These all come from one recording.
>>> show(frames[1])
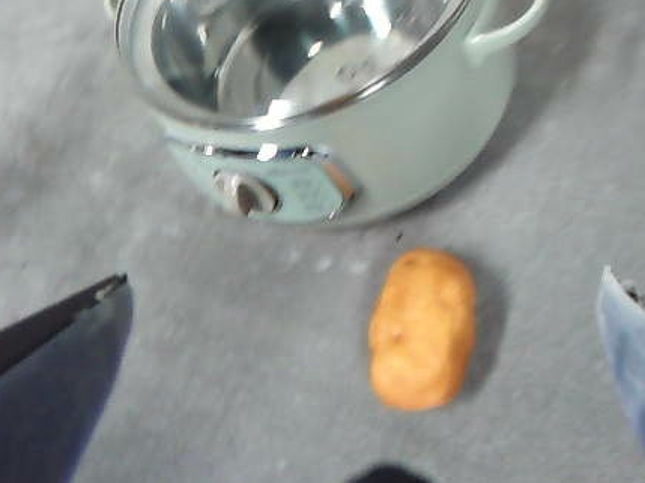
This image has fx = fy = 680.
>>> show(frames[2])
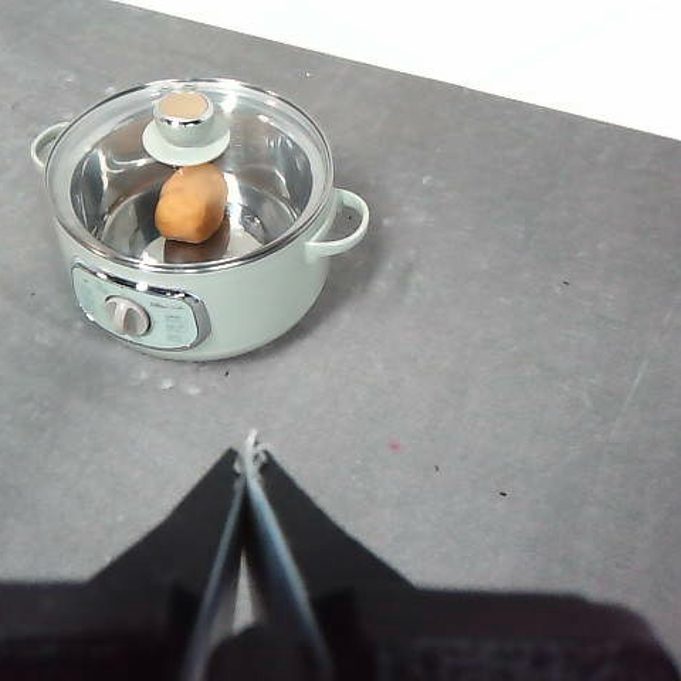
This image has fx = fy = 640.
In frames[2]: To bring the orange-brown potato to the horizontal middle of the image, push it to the right.
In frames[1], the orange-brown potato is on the right.
